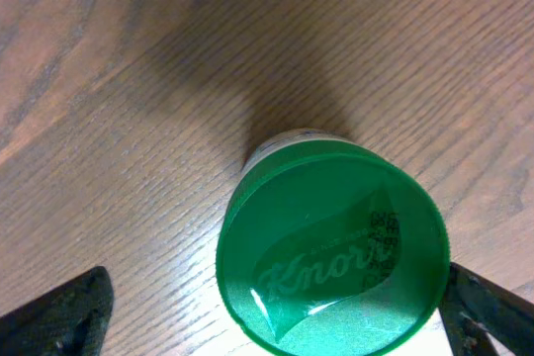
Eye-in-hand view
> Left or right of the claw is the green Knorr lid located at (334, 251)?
Right
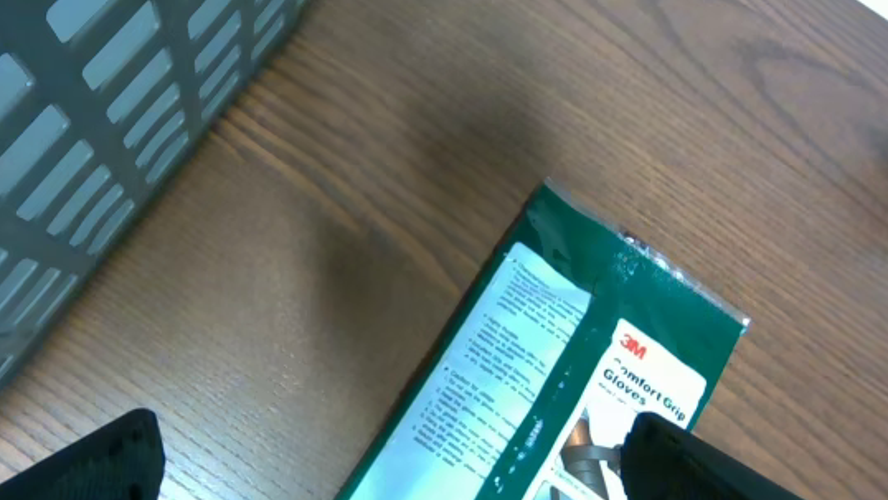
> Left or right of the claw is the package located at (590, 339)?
Right
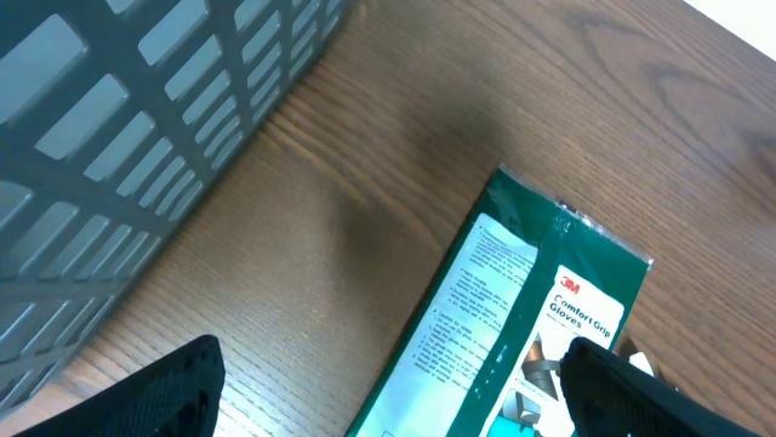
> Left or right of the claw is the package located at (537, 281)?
Right
